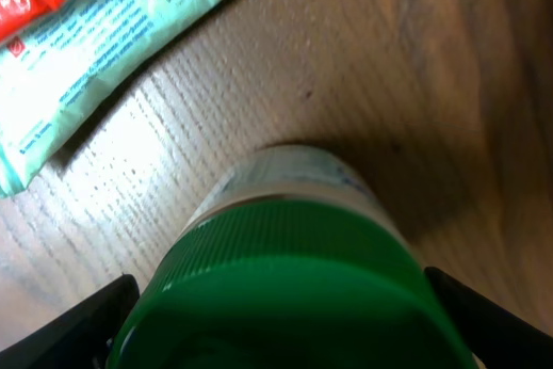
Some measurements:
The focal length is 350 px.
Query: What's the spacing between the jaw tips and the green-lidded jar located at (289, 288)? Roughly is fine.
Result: Roughly 4 centimetres
